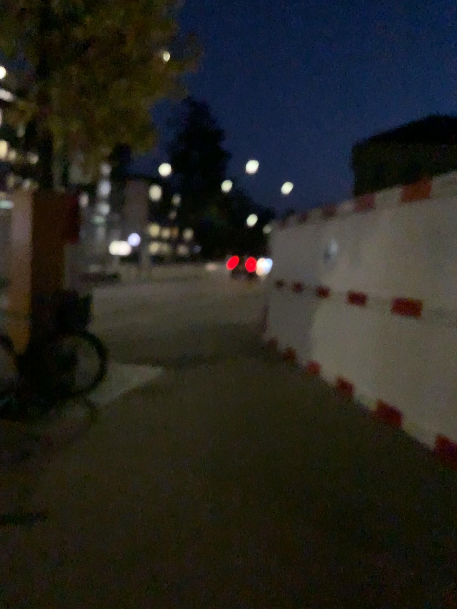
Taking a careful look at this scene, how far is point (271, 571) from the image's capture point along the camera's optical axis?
2.32 metres

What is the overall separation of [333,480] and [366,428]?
1.24 m

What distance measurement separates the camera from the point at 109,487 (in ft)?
10.0

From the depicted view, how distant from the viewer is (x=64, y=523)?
2.64 meters

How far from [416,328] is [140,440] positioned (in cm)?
243

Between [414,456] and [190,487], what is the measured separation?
68.8 inches

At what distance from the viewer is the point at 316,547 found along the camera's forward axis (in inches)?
99.3

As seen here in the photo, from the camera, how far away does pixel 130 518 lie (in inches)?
107

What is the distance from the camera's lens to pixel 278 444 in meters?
3.91

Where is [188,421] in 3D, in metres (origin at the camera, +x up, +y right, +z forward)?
(-1.04, -0.33, 4.38)

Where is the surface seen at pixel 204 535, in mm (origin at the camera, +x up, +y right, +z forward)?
(-1183, -114, 2586)

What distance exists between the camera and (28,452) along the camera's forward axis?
11.6ft

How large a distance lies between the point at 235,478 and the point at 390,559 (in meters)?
1.09

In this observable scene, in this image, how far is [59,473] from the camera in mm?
3232

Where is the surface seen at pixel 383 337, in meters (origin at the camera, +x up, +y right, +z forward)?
(-0.38, 1.49, 4.96)

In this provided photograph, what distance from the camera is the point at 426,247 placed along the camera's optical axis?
167 inches
